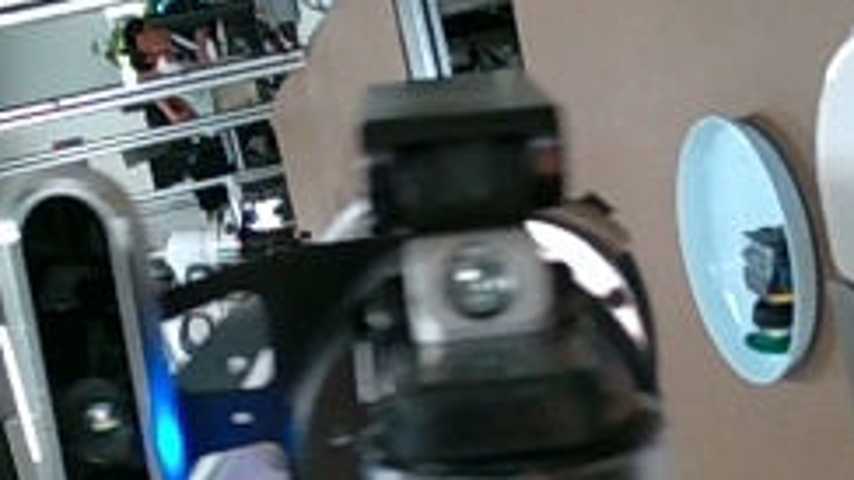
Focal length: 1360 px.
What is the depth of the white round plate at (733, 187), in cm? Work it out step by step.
True span ≈ 18.0 cm
Edge pixels: (715, 115), (780, 377)
Apparent span = √((780 − 715)² + (377 − 115)²) = 270 px
Depth = focal length × true span / apparent span = 1360 × 18.0 / 270 = 90.7 cm
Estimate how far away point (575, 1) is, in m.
1.154
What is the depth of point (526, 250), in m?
0.246
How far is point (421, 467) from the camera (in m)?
0.230
